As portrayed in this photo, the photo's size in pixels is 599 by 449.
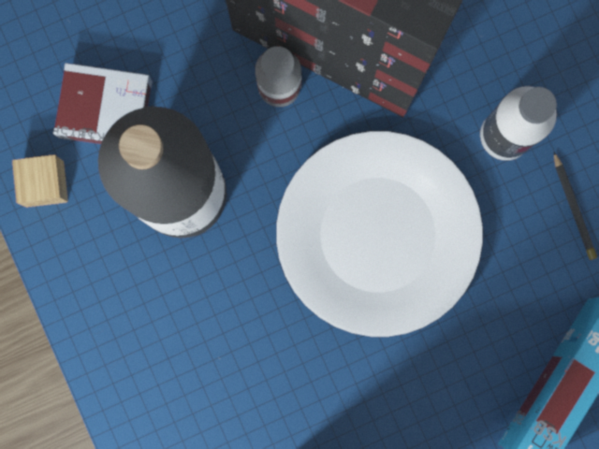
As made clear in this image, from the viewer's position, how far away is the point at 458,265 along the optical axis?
1143 millimetres

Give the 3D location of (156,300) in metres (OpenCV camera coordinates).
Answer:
(-0.140, 0.075, 1.156)

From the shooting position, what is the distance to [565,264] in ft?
3.803

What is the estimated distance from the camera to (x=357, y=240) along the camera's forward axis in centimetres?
115.7

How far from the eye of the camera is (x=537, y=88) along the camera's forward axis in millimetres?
1012

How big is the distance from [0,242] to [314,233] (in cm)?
78.2

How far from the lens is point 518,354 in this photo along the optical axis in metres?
1.151

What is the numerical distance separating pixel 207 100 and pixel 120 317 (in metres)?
0.231

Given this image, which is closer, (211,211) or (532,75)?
(211,211)

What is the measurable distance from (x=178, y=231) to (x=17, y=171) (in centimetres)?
17.3

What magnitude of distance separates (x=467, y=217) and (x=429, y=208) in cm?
4.0

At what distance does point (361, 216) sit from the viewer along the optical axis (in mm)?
1159

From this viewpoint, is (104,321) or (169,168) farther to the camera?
(104,321)

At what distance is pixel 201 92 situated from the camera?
1.174 m

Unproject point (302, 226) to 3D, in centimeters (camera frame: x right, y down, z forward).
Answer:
(0.3, 0.2, 115.1)

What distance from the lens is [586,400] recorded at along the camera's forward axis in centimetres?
105.9

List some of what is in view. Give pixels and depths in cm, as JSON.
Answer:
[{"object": "pencil", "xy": [575, 209], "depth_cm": 115.6}, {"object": "bottle", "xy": [518, 123], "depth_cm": 103.6}]

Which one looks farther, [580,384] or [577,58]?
[577,58]
